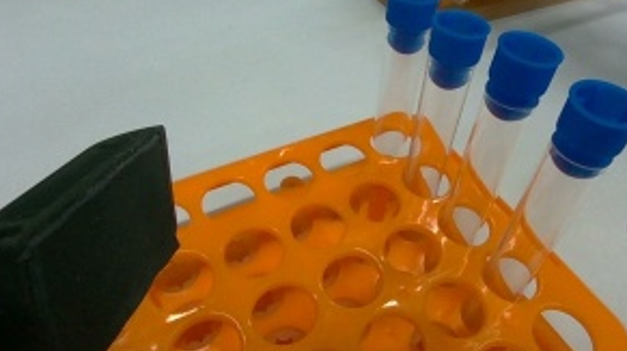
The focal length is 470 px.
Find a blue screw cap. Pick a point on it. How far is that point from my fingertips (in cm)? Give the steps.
Where the fingertips would meet: at (397, 159), depth ≈ 11.4 cm
Blue screw cap: at (604, 113), depth ≈ 10.5 cm
Forward = object depth - fingertip depth = 10.5 - 11.4 = -0.9 cm
Right of the fingertips ≈ 4.6 cm
Down from the fingertips ≈ -1.1 cm
Total distance = sqrt(forward^2 + right^2 + down^2) = sqrt((-0.9)^2 + 4.6^2 + (-1.1)^2) = 4.8 cm
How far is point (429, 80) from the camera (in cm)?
14.3
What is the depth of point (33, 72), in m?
0.273
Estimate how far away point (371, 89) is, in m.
0.291
